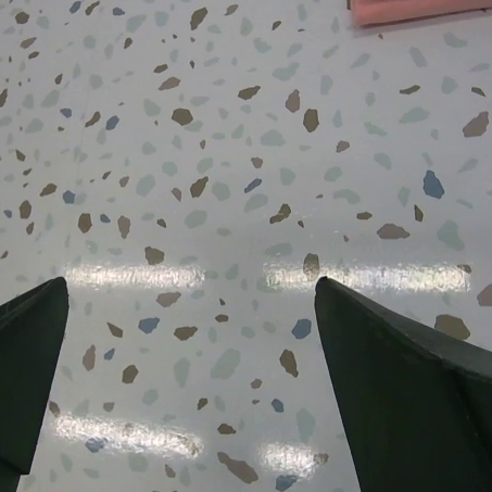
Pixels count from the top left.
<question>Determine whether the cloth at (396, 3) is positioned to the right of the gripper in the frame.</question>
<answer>Yes</answer>
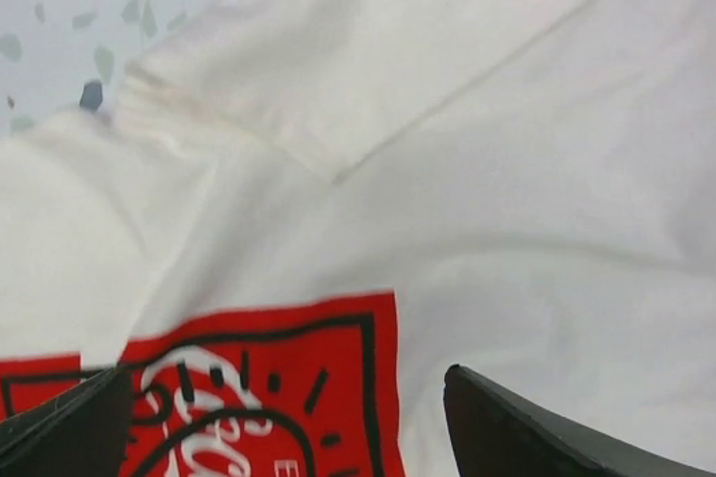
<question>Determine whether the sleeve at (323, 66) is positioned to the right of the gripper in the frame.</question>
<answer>Yes</answer>
